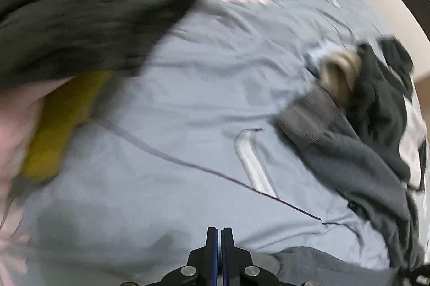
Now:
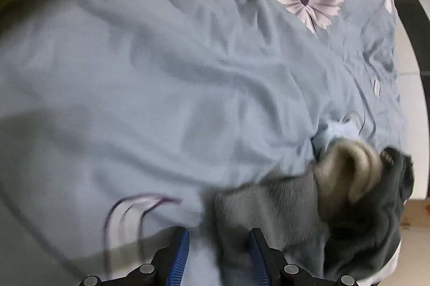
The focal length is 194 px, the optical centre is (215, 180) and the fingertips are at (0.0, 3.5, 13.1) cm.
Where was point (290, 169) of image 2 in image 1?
[304, 89]
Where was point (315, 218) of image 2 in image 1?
[332, 108]
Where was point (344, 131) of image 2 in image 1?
[325, 49]
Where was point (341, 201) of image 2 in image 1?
[346, 93]
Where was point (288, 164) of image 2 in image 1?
[301, 87]
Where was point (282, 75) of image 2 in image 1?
[268, 45]
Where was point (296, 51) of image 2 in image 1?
[265, 26]
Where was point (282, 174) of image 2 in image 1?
[301, 94]
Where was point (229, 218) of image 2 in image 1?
[288, 125]
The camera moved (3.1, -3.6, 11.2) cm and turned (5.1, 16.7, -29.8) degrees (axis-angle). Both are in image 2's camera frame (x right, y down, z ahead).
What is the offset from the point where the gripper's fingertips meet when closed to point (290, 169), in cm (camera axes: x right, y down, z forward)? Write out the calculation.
In image 1: (304, 89)
Lens distortion: too large to triangulate
Depth by eye ≈ 16.4 cm
Right of the camera ≈ 6.7 cm
Down from the camera ≈ -1.0 cm
From the fingertips = (right, down, depth) − fingertips = (6.7, -1.0, 16.4) − (0.0, 3.5, 13.1) = (6.7, -4.5, 3.3) cm
Between the fingers? no
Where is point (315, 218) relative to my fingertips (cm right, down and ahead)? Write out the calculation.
In image 1: (332, 108)
Lens distortion: too large to triangulate
Depth by eye ≈ 14.5 cm
Right of the camera ≈ 8.4 cm
Down from the camera ≈ 3.2 cm
From the fingertips = (right, down, depth) − fingertips = (8.4, 3.2, 14.5) − (0.0, 3.5, 13.1) = (8.4, -0.3, 1.4) cm
Between the fingers? no
